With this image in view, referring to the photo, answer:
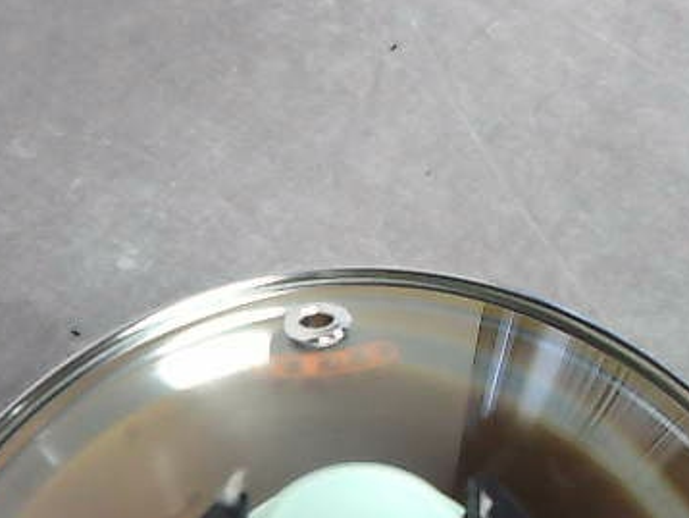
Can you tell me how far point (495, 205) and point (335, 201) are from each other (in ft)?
0.237

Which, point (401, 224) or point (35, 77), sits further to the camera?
point (35, 77)

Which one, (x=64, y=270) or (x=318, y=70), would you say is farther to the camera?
(x=318, y=70)

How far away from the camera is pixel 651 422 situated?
0.532ft

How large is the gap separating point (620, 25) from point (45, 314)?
1.097 ft

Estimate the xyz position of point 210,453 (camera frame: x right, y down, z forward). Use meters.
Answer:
(-0.025, 0.036, 0.160)

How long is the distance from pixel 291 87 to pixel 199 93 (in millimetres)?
45

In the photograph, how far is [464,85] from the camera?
1.464 ft

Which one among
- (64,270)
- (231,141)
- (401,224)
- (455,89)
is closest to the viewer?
(64,270)

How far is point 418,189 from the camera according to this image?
0.400m

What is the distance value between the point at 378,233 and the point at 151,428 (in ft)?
0.755

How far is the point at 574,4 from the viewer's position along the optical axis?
0.491 metres

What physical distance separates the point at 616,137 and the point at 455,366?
0.287 meters

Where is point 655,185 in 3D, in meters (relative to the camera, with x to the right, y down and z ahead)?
(0.144, -0.034, 0.407)

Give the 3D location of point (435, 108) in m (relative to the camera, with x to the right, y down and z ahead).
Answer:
(0.045, -0.074, 0.434)

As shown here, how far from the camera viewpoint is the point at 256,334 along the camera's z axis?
0.564 feet

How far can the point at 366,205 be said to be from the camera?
393mm

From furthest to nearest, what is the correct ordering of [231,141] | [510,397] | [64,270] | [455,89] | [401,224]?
[455,89] → [231,141] → [401,224] → [64,270] → [510,397]

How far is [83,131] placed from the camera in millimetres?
412

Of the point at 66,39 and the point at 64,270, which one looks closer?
the point at 64,270

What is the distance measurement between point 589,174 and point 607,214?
25 millimetres

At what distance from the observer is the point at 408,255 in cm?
37.6

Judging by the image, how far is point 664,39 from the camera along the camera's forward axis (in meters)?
0.475
